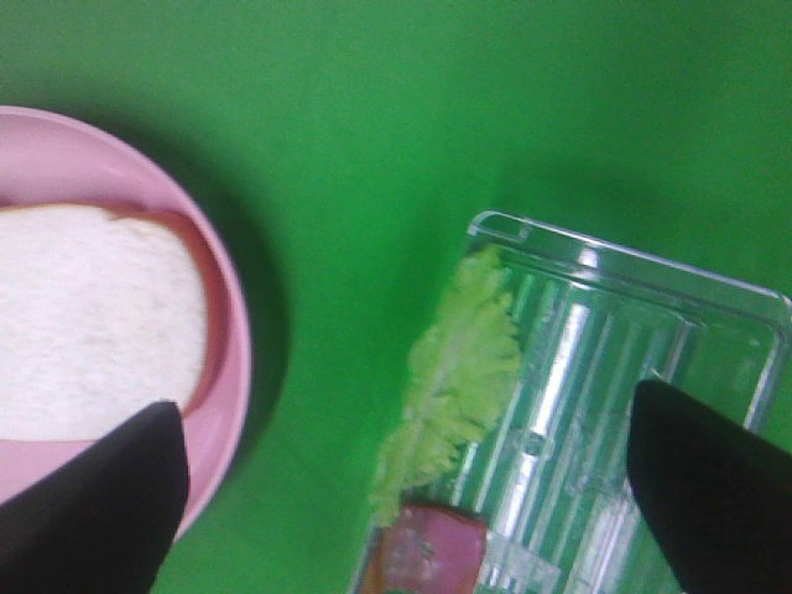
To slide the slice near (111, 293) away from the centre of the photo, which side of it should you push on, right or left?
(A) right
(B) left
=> A
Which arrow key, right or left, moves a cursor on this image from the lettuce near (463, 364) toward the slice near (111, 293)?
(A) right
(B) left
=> B
